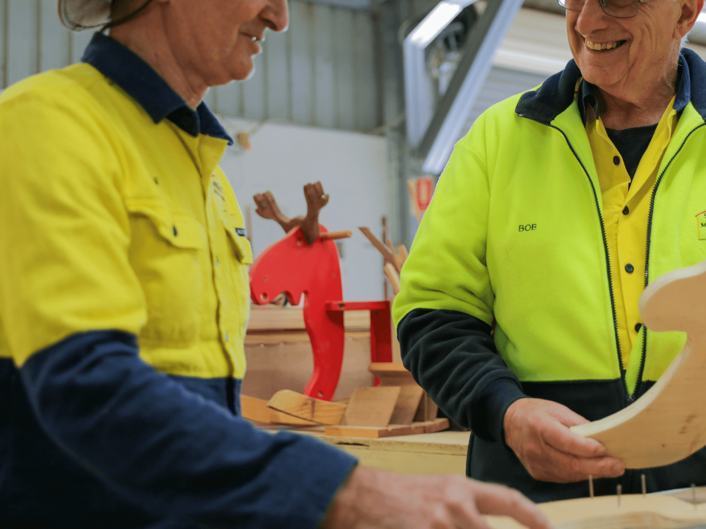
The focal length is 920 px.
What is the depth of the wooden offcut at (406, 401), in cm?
300.0
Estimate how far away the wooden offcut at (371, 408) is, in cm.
305.1
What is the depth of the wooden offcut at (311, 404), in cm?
309.0
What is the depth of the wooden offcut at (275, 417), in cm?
311.5
